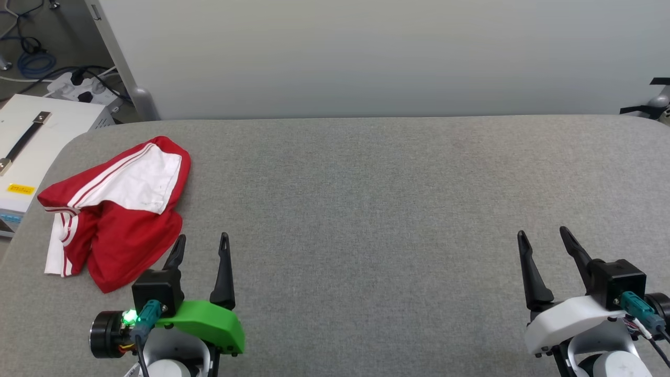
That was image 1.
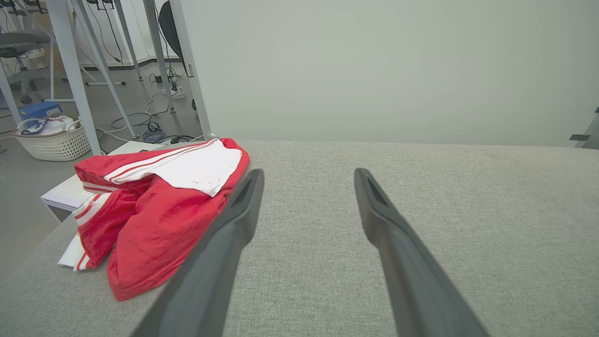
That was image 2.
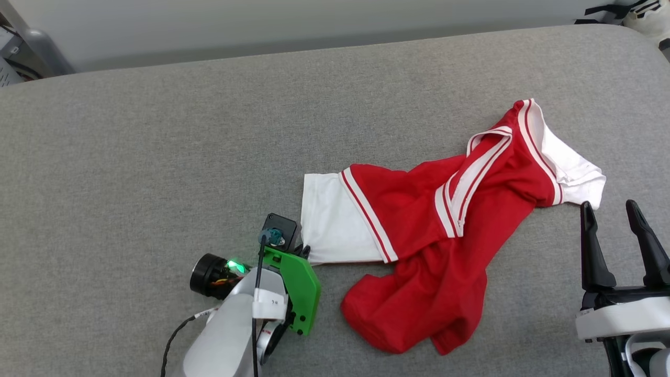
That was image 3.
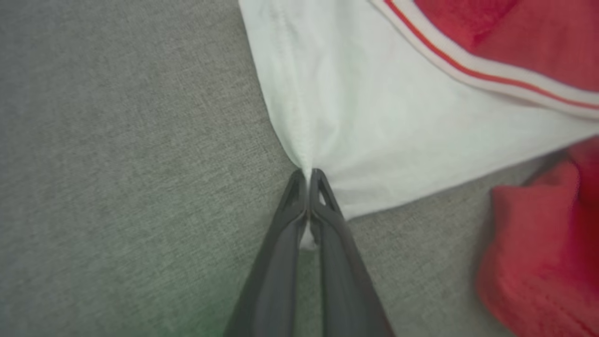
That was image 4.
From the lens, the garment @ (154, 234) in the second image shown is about 21.5 centimetres away.
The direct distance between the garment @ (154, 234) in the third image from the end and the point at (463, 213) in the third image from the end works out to 35.5 centimetres.
